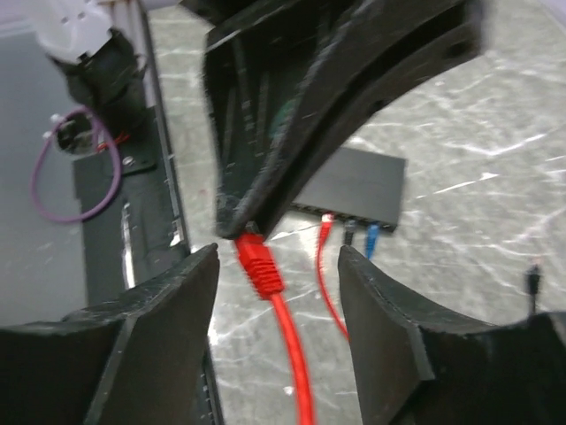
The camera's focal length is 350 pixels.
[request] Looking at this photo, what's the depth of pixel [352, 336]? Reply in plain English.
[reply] Close to 0.113 m.
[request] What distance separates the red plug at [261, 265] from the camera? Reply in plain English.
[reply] Around 0.138 m.
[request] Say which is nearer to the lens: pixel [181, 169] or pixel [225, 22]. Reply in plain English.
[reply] The closer one is pixel [225, 22].
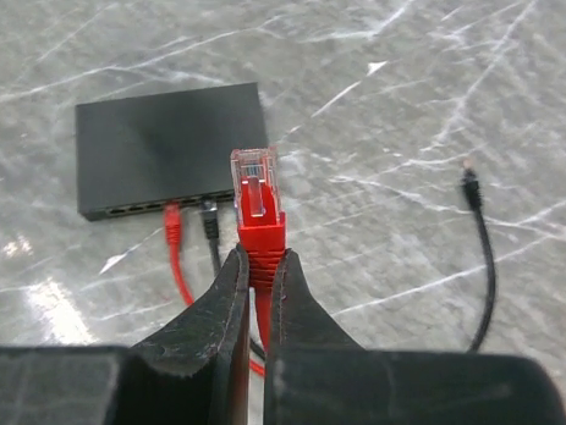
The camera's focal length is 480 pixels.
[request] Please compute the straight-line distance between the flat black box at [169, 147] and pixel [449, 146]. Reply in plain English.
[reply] About 0.251 m.
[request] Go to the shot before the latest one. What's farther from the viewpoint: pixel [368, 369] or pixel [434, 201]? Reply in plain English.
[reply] Pixel [434, 201] is the more distant one.
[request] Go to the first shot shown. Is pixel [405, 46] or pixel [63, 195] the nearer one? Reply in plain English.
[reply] Pixel [405, 46] is closer.
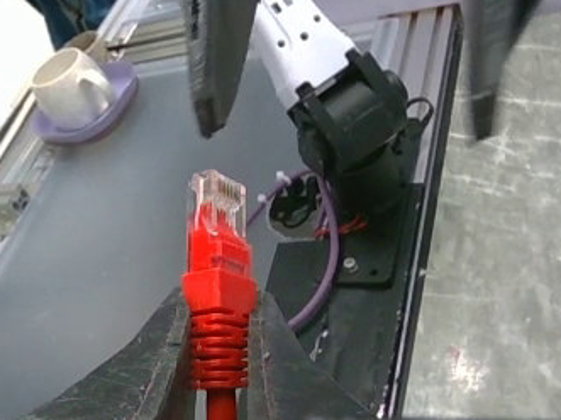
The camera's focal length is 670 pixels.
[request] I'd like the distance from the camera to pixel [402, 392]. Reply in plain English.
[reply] Roughly 0.495 m from the viewpoint.
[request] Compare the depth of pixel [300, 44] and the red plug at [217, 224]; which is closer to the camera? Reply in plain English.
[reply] The red plug at [217, 224] sits closer.
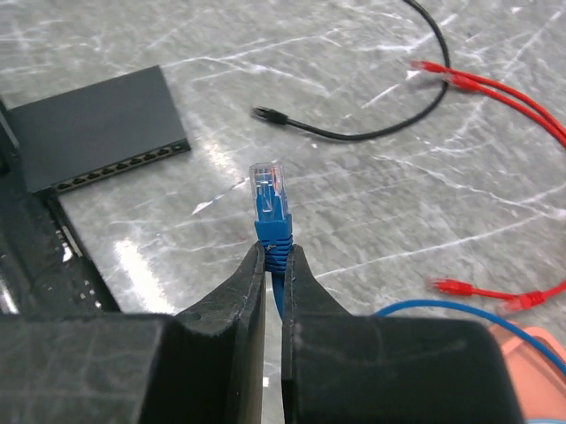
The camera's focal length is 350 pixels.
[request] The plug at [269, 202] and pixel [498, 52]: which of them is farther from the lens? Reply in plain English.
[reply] Pixel [498, 52].
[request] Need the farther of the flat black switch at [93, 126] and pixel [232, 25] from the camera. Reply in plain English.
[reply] Pixel [232, 25] lies farther out.
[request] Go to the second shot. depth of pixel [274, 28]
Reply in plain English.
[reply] Roughly 0.477 m.
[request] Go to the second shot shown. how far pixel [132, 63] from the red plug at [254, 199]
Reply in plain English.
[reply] It's about 0.375 m.
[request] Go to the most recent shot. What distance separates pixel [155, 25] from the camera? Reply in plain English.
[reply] Roughly 0.430 m.
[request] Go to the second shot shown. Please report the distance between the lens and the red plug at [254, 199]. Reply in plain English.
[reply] About 0.138 m.
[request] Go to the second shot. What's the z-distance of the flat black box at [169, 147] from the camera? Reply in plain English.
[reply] 0.401 m from the camera.
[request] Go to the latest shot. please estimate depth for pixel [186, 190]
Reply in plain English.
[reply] It's roughly 0.365 m from the lens.
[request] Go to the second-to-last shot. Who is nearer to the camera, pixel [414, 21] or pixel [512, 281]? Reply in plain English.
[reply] Going with pixel [512, 281].
